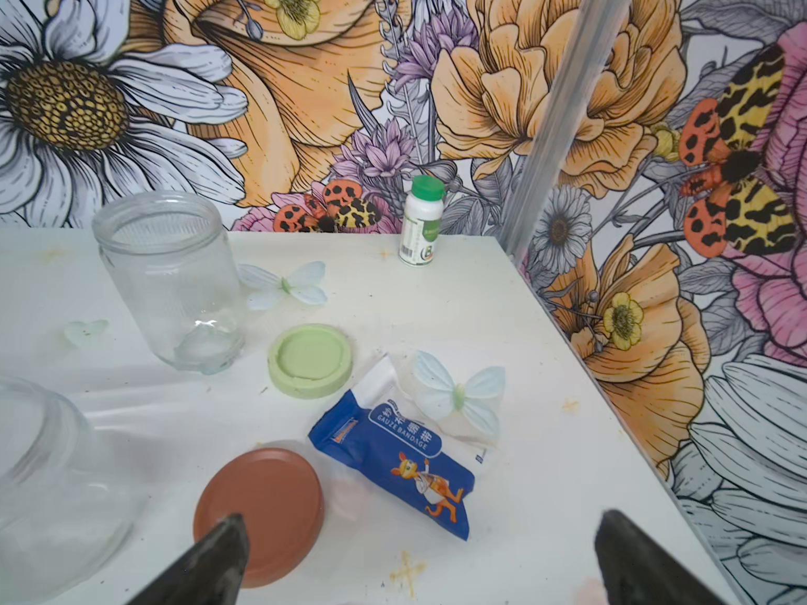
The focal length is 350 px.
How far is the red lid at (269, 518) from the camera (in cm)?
24.5
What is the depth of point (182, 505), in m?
0.25
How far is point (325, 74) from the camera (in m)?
0.40
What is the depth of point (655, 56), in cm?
37.5
